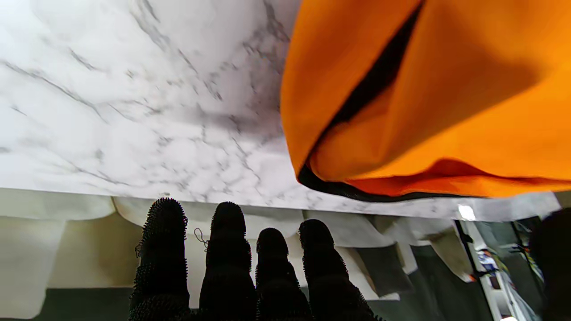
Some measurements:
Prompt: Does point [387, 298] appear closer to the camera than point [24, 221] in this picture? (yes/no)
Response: No.

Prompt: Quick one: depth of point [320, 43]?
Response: Roughly 10.4 cm.

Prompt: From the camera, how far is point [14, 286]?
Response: Roughly 34.6 cm.

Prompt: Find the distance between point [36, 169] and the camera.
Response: Roughly 22.2 cm.

